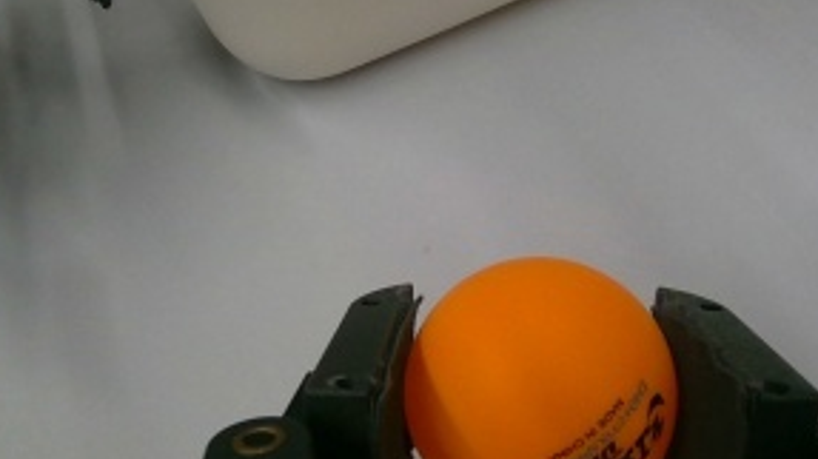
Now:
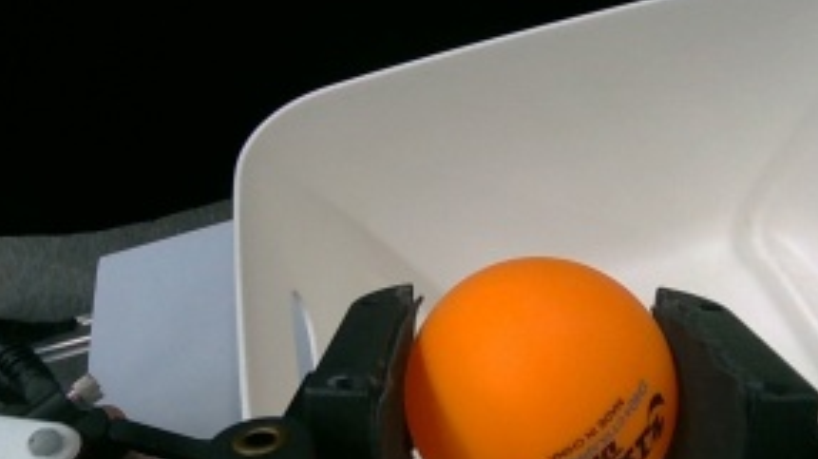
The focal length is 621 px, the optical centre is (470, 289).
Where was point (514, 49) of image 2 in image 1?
out of view
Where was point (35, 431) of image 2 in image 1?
out of view
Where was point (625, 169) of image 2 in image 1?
out of view
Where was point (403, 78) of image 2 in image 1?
out of view
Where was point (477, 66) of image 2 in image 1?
out of view
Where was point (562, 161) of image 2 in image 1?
out of view
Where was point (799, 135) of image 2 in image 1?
out of view
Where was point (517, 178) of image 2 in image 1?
out of view
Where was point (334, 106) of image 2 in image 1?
out of view
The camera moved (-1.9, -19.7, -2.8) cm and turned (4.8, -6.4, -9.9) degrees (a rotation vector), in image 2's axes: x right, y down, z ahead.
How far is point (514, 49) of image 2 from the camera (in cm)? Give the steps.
Match in image 1: out of view, so can't triangulate
Depth by eye: about 22.7 cm
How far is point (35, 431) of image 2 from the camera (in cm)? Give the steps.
Match in image 1: out of view, so can't triangulate
Depth by eye: about 14.8 cm
